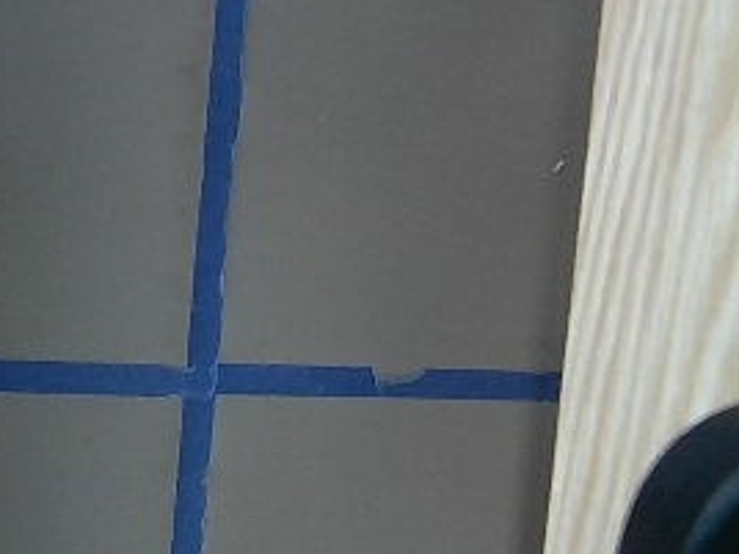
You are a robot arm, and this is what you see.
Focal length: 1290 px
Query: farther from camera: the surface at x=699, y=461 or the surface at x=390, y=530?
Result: surface at x=390, y=530
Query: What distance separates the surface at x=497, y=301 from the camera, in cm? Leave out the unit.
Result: 40.0
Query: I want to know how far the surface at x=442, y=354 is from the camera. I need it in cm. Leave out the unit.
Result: 39.9
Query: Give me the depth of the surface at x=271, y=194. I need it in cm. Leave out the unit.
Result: 37.3
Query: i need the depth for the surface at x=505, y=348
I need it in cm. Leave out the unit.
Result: 40.4
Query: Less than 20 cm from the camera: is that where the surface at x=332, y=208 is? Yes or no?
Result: no
